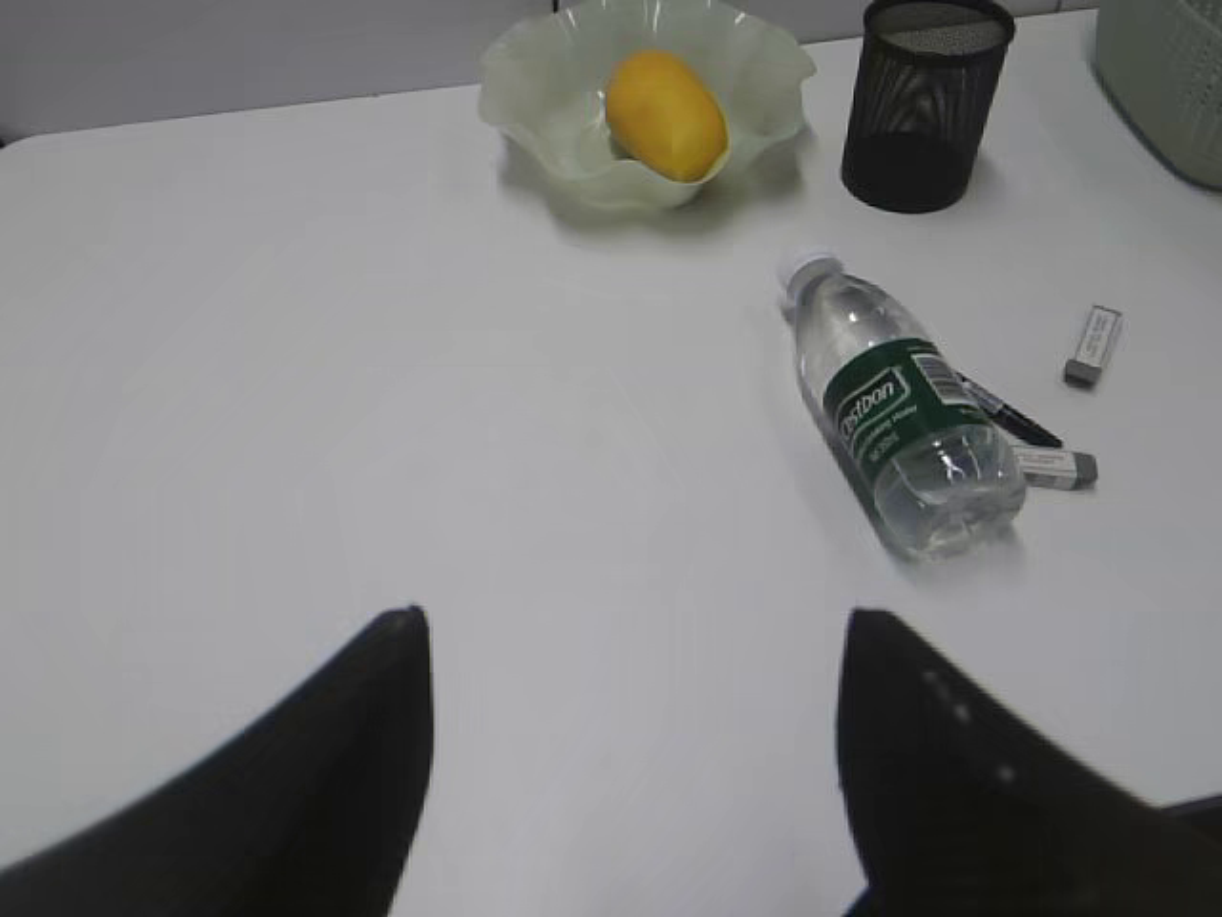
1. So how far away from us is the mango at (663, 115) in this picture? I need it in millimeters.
561 mm.
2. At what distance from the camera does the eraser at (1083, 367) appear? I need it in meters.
0.471 m.
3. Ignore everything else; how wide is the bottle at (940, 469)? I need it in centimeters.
5.5 cm.
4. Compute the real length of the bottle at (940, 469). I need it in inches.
6.4 in.
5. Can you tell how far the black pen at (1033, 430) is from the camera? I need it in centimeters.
44.9 cm.
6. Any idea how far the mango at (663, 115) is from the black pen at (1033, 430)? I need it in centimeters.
27.6 cm.
